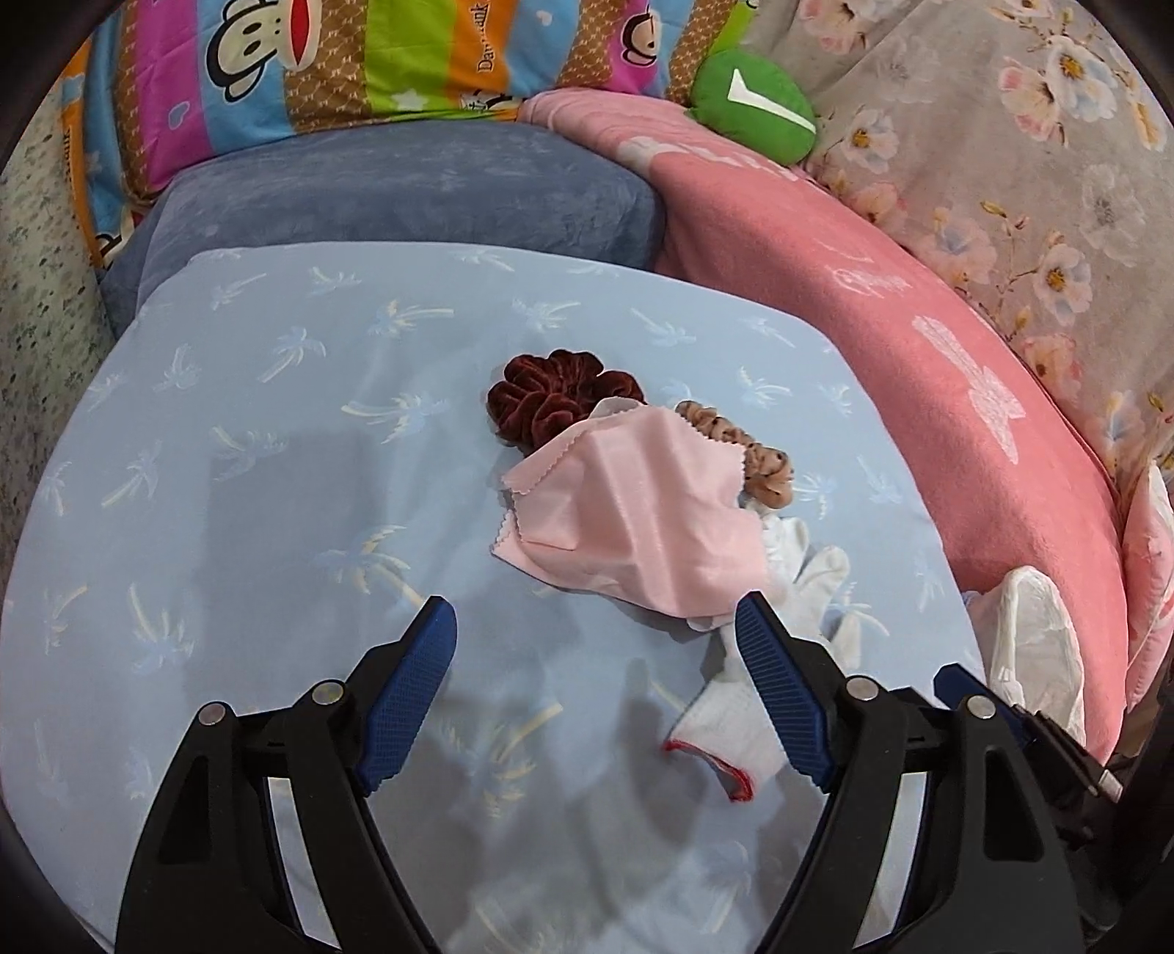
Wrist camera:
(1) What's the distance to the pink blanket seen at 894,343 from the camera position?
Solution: Approximately 15.5 inches
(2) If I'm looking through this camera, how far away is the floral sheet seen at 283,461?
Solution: Approximately 7.1 inches
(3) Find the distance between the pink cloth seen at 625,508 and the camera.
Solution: Approximately 6.7 inches
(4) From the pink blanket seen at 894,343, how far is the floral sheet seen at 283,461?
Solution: Approximately 21.1 inches
